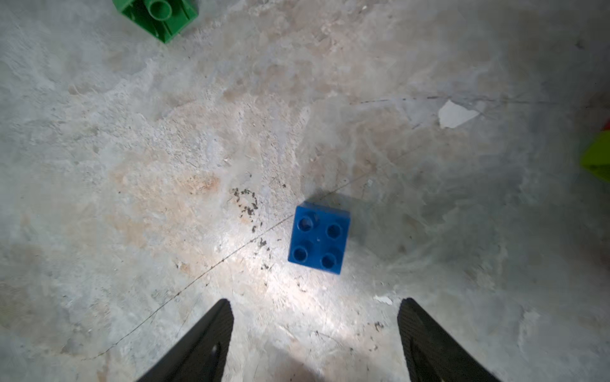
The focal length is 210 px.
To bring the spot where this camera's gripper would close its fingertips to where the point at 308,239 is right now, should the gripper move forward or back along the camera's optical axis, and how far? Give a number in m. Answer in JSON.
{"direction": "forward", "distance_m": 0.026}

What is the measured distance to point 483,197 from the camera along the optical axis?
0.127 metres

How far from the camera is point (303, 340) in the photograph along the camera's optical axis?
14.7 cm

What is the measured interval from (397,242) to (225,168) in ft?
0.403

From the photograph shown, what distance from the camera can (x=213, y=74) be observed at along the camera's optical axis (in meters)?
0.147

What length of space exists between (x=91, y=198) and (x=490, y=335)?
0.955 feet

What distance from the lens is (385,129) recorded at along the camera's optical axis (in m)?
0.133

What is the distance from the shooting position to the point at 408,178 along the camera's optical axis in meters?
0.132

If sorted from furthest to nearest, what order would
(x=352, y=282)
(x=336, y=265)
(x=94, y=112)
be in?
(x=94, y=112)
(x=352, y=282)
(x=336, y=265)

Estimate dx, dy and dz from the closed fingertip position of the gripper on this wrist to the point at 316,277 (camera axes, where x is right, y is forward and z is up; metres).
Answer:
(0.004, 0.048, -0.005)

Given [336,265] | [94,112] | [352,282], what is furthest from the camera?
[94,112]

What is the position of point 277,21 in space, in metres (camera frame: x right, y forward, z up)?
(-0.022, 0.139, 0.101)

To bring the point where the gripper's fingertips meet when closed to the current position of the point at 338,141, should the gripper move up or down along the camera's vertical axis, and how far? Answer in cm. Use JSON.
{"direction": "up", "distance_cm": 7.8}

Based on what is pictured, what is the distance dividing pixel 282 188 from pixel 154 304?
13.1 centimetres

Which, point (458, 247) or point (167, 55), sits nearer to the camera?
point (458, 247)

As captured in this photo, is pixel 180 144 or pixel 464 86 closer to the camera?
pixel 464 86

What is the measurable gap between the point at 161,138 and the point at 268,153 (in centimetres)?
8.1

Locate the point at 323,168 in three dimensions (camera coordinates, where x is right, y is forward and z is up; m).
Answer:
(0.009, 0.139, 0.012)

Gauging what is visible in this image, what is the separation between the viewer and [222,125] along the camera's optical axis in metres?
0.147

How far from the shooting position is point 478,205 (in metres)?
0.127

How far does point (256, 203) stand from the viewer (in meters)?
0.147

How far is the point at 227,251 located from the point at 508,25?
0.215 meters

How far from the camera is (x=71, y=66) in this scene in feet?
0.534

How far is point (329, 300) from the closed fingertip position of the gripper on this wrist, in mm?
53

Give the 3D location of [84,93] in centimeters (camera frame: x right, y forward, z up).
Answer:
(-17.1, 16.2, 6.7)

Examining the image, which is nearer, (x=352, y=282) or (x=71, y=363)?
(x=352, y=282)

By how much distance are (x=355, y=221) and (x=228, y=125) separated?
10.5 centimetres
